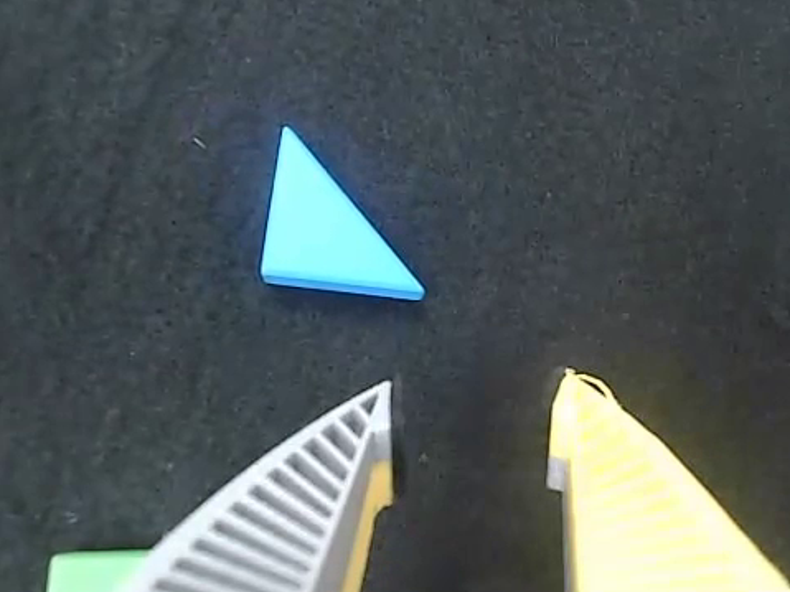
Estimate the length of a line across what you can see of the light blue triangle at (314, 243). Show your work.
Physical span ≈ 2.4 cm
Edges: (269, 282), (357, 208)
Span in the image = √((357 - 269)² + (282 - 208)²) = 115 px
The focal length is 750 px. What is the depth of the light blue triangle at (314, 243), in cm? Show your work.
Distance from the camera = focal length · physical span / span in the image = 750 · 2.4 / 115 = 15.7 cm
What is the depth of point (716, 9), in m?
0.194
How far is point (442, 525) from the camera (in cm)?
15.5
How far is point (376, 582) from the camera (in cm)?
15.0
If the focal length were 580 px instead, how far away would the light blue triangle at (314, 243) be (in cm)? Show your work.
Distance from the camera = focal length · physical span / span in the image = 580 · 2.4 / 115 = 12.1 cm
